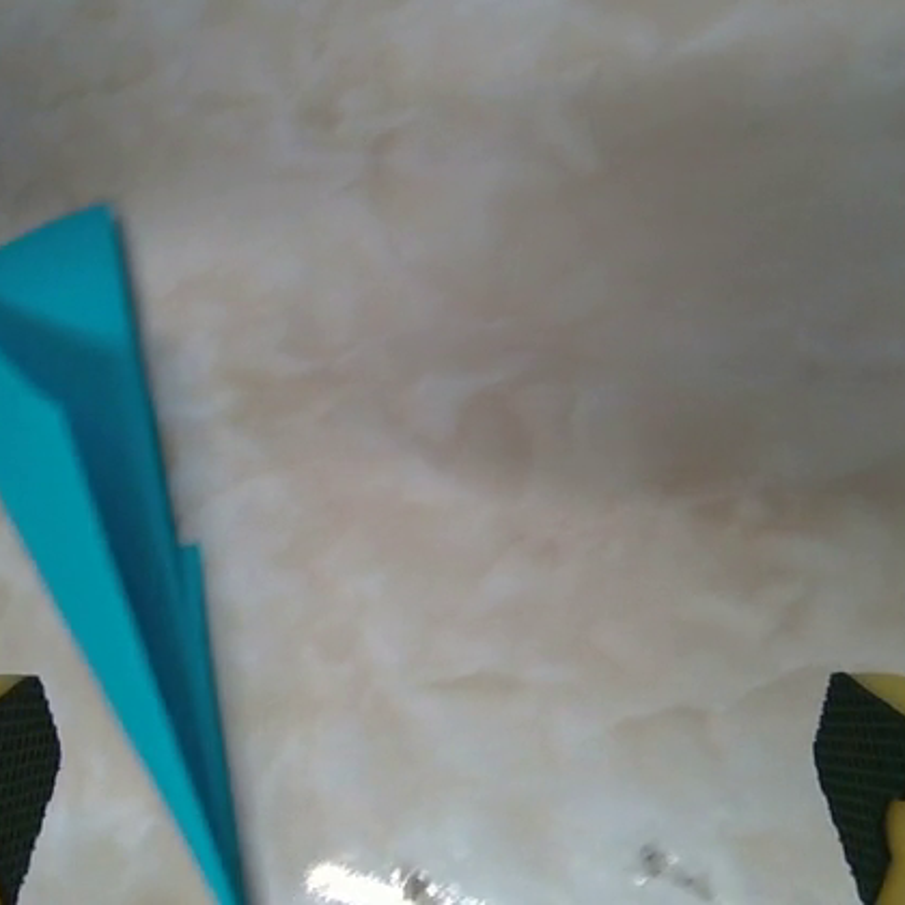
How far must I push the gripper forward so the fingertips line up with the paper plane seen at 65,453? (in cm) Around 12.7 centimetres.
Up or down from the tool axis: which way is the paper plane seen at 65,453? Down.
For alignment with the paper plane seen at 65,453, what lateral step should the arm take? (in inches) Left 3.8 inches.
